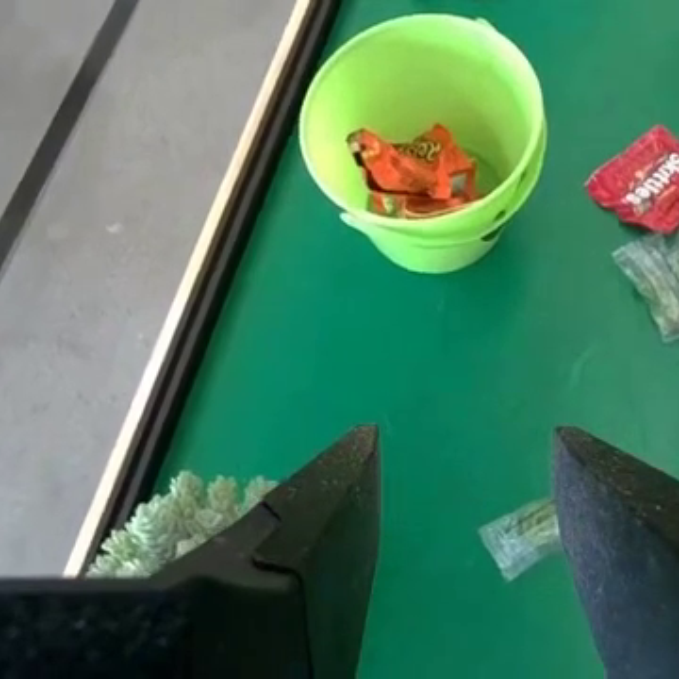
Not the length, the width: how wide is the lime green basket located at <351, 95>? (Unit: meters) About 0.154 meters.
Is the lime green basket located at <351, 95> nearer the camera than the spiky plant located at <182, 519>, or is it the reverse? The spiky plant, I think.
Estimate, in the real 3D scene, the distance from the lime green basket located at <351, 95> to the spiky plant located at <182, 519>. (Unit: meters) Somewhere around 0.286 meters.
